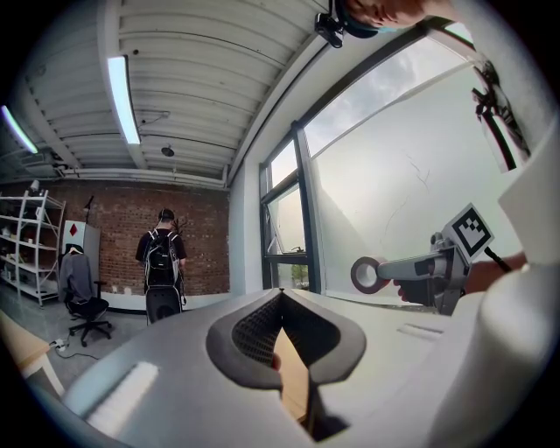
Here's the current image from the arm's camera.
depth from camera for point column 339, row 120
(in meters) -> 0.96 metres
For this image, determine the depth of point column 217, row 260. (in meters) -> 2.48 metres
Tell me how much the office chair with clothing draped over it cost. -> I can't tell what the chair cost from a photo.
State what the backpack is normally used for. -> Carrying belongings on your back.
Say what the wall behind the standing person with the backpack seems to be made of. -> It seems to be made of reddish-brown brick.
Which of these two is further from the camera: point column 216, row 288, the tape near column 365, row 275? -> point column 216, row 288
